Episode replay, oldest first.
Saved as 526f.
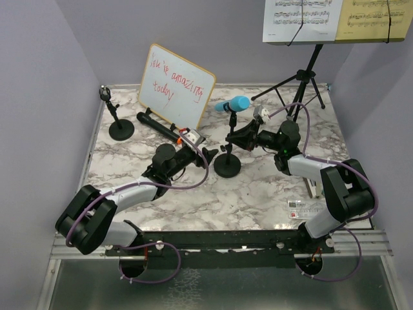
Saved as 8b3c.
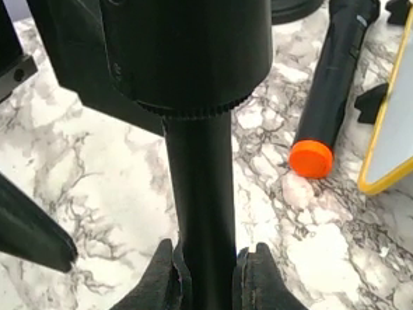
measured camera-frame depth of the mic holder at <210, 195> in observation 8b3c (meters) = 0.10
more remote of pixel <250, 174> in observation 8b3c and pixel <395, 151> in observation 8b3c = pixel <250, 174> in observation 8b3c
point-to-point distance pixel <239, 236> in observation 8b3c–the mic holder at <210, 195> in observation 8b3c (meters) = 0.29
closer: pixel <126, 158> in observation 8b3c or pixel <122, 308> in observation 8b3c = pixel <122, 308> in observation 8b3c
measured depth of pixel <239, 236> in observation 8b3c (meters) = 0.39
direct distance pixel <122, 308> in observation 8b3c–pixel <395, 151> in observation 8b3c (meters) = 0.29
